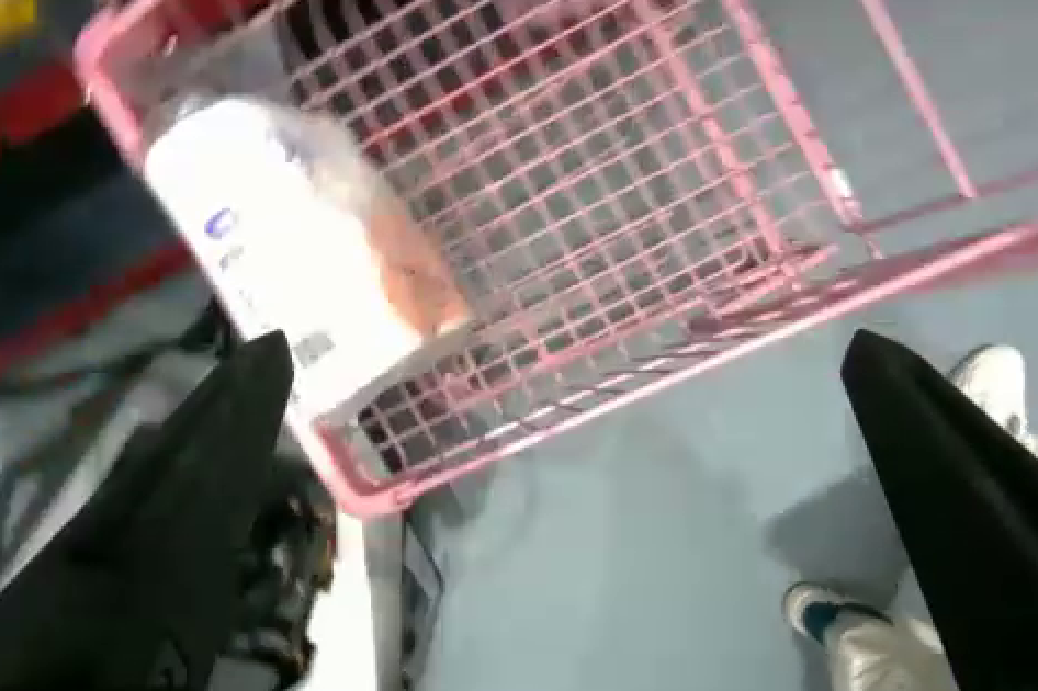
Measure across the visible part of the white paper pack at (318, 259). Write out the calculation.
Physical size ≈ 16.7 cm
Endpoints: (220, 100), (391, 376)
Apparent size = √((391 − 220)² + (376 − 100)²) = 325 px
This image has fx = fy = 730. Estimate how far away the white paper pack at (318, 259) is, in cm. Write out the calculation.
Depth = focal length × physical size ÷ apparent size = 730 × 16.7 ÷ 325 = 37.5 cm
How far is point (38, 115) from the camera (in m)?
0.652
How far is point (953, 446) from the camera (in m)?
0.098
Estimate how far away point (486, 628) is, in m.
1.152
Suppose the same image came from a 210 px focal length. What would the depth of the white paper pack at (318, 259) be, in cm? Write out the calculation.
Depth = focal length × physical size ÷ apparent size = 210 × 16.7 ÷ 325 = 10.8 cm
